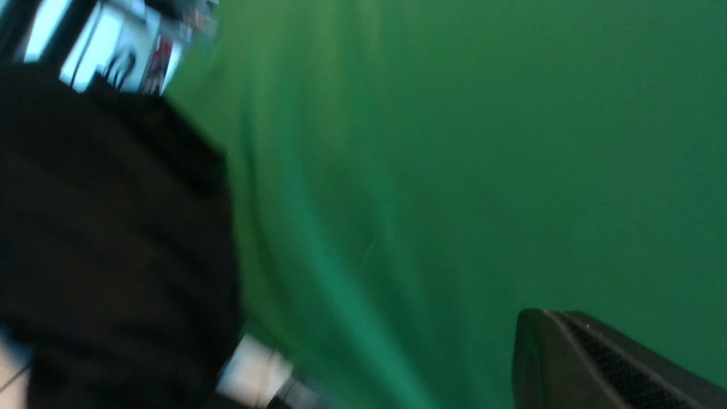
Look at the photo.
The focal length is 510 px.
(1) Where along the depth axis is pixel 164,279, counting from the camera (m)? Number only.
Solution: 0.426
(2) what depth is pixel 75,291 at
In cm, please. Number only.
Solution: 36.2
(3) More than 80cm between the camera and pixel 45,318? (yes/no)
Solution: no
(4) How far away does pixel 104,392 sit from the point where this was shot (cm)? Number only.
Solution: 34.6
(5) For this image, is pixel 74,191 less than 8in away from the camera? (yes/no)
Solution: no
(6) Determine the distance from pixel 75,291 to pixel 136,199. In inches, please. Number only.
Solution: 3.9
